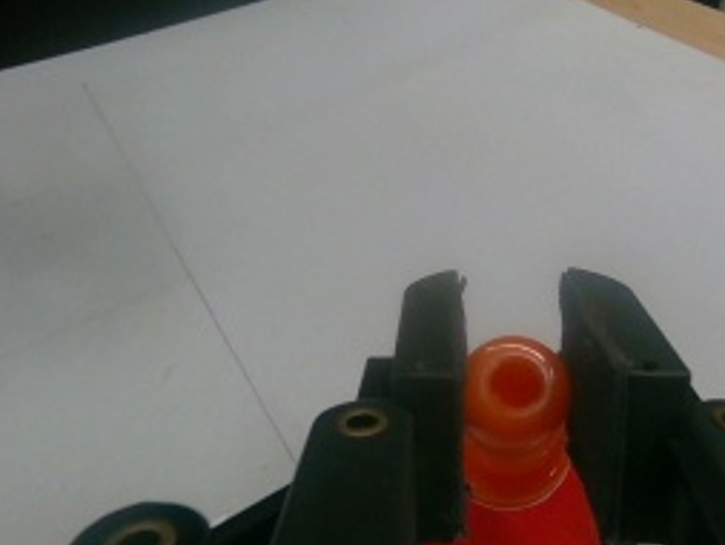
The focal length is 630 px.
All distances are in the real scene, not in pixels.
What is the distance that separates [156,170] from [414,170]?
122 millimetres

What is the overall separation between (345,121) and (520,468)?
0.843 feet

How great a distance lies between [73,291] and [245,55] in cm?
19.6

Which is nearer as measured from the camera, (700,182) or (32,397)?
(32,397)

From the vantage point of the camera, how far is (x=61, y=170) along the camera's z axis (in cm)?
32.2

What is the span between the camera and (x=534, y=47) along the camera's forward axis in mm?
357

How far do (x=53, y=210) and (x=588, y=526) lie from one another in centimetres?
26.1

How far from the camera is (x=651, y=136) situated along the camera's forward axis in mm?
280

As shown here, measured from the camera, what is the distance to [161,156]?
0.321 m

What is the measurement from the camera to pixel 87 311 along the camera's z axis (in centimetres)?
24.8

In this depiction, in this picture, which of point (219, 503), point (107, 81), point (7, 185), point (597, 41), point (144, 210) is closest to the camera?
point (219, 503)

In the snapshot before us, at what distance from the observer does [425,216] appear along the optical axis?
0.260 meters

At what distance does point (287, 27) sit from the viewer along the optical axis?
1.357ft

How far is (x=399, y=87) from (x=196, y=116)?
0.108m

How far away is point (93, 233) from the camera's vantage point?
0.282m

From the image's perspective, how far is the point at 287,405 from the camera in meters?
0.202

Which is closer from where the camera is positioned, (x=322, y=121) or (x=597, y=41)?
(x=322, y=121)

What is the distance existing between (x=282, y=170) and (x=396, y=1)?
0.197m

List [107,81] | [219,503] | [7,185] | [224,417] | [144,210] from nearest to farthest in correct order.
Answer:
[219,503]
[224,417]
[144,210]
[7,185]
[107,81]

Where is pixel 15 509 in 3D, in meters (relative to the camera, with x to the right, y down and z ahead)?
(-0.097, 0.068, 0.192)

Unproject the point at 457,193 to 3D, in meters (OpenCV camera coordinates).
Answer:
(0.042, -0.034, 0.268)

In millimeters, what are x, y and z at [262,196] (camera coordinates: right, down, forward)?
(-43, -33, 286)

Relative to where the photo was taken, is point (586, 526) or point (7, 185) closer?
point (586, 526)
